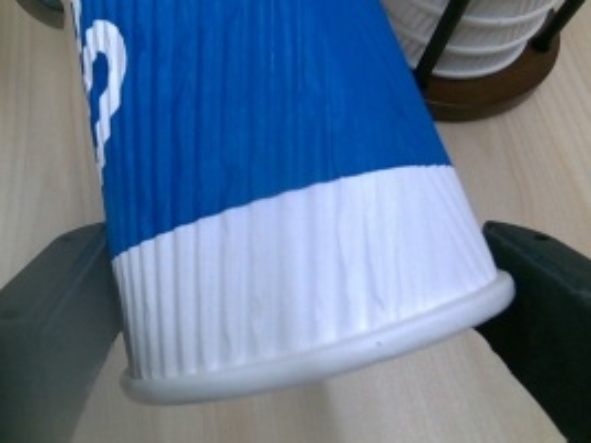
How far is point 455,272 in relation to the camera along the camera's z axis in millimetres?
65

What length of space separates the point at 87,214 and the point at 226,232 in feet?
0.482

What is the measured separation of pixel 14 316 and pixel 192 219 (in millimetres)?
27

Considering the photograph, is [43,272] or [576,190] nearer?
[43,272]

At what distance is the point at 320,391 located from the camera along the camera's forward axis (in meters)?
0.172

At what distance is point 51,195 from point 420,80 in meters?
0.159

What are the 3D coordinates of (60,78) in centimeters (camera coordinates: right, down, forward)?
(-10.7, -6.6, 20.9)

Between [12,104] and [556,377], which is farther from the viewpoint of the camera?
[12,104]

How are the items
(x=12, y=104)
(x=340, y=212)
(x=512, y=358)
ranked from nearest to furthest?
(x=340, y=212) → (x=512, y=358) → (x=12, y=104)

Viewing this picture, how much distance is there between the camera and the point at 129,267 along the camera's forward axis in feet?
0.216

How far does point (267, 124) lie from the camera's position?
0.061 meters

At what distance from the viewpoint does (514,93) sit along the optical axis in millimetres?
214

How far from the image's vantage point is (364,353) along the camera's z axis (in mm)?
56

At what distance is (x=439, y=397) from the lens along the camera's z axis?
175mm

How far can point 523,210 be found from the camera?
8.16 inches

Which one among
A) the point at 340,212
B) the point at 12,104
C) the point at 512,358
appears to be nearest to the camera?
the point at 340,212

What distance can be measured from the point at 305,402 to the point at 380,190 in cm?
12.7

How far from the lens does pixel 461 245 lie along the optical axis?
6.8 centimetres

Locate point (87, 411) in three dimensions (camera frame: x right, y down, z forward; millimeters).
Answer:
(-72, 66, 159)

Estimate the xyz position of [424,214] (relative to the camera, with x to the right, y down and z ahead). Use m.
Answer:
(0.017, -0.001, 0.065)

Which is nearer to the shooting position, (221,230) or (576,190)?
(221,230)

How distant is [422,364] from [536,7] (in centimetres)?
13.8

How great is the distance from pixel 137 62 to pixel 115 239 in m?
0.025
